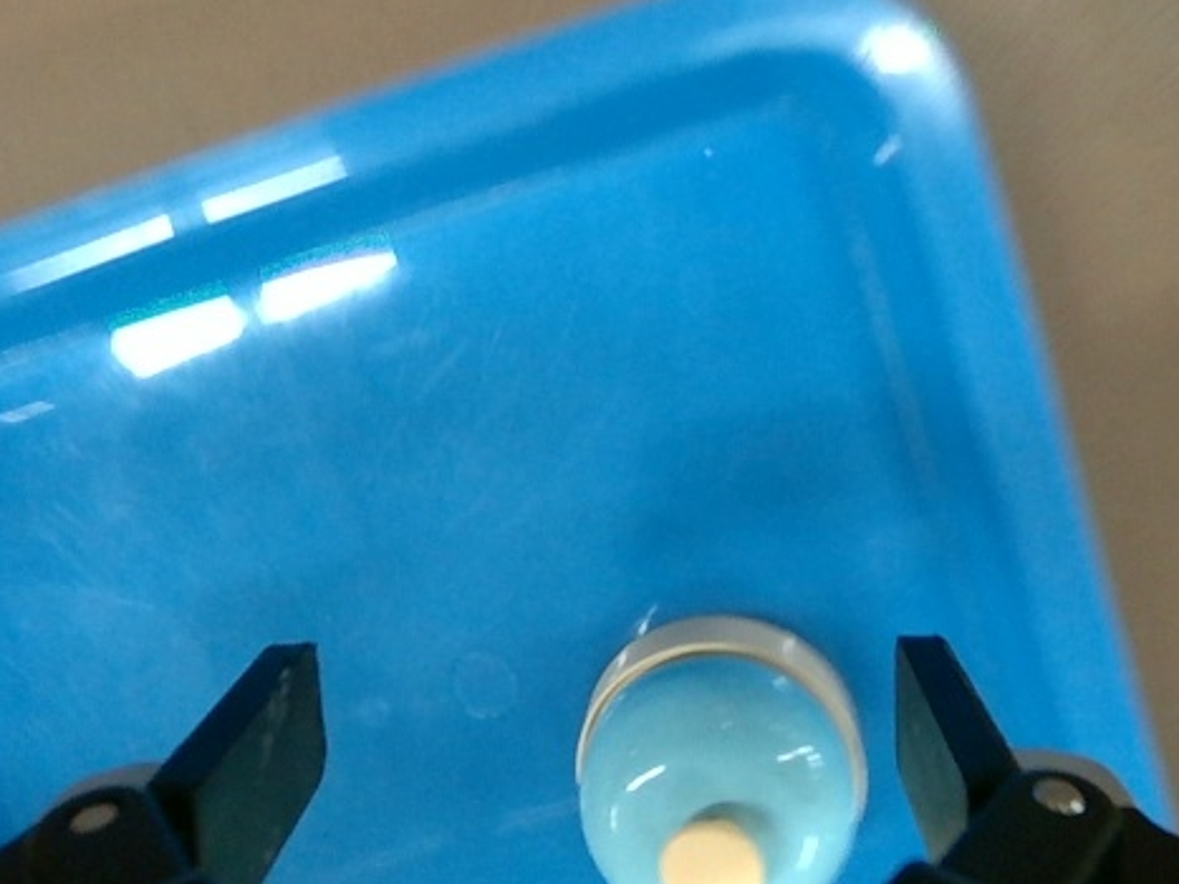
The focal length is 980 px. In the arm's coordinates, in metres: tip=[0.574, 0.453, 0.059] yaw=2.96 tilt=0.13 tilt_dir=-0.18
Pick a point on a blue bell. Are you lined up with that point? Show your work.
Blue bell: pixel (718, 753)
Spot straight below the gripper: (656, 533)
Offset right in the picture ≈ 0.015 m
Offset up in the picture ≈ -0.034 m
Picture right, in the arm's axes = (cos(yaw), sin(yaw)) = (cos(2.96), sin(2.96)) = (-0.984, 0.181)
Picture up, in the arm's axes = (-sin(yaw), cos(yaw)) = (-0.181, -0.984)
Move = offset right × picture right + offset up × picture up = 0.015 × (-0.984, 0.181) + (-0.034) × (-0.181, -0.984) = (-0.009, 0.036) m
Goal = tip + move = (0.574, 0.453) + (-0.009, 0.036) = (0.565, 0.489) m
Length of the move = √((-0.009)² + 0.036²) = 0.037 m
Lined up (within 0.02 m)? 0.037 ≥ 0.02, so no
